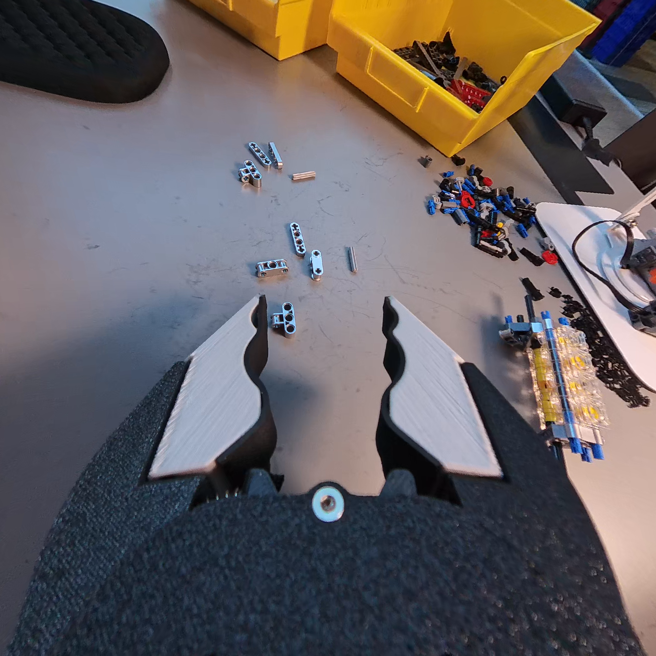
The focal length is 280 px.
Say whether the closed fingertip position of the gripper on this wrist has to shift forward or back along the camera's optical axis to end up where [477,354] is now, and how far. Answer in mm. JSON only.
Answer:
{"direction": "forward", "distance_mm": 61}

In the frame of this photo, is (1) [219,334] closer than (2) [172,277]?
Yes

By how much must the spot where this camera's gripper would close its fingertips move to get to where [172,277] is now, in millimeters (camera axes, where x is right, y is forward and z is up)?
(-104, 31, 19)

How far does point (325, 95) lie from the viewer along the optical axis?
0.323 m

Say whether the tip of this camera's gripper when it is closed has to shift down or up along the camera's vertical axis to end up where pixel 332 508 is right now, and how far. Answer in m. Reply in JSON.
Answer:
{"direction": "down", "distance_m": 0.049}

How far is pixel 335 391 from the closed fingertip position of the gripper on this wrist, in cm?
6.0

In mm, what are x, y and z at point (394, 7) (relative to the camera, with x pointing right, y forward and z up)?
(86, 353, 411)

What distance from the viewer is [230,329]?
10.7 centimetres

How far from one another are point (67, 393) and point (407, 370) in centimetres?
17.0

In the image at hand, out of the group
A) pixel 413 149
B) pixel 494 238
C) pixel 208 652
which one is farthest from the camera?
pixel 413 149

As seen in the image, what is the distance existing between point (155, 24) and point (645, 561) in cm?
63.3

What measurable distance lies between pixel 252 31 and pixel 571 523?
476 millimetres

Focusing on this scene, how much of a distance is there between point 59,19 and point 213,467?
0.403 meters

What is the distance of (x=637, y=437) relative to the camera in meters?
0.214

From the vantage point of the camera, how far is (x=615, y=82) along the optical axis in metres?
3.065

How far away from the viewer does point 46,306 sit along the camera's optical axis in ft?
0.517

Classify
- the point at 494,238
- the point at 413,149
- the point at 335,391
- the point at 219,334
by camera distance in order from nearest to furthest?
1. the point at 219,334
2. the point at 335,391
3. the point at 494,238
4. the point at 413,149

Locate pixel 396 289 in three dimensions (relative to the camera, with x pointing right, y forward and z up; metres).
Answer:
(0.056, 0.223, 0.031)

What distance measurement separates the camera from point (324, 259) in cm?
21.9

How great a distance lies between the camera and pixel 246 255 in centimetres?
20.4

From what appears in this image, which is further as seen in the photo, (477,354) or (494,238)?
(494,238)

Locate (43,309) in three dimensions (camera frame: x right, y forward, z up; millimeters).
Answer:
(-162, 156, 10)

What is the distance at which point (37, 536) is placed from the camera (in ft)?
0.388

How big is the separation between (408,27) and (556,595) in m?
0.592

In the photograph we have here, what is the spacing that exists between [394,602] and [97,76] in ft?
1.192

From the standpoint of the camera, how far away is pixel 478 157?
1.125 ft
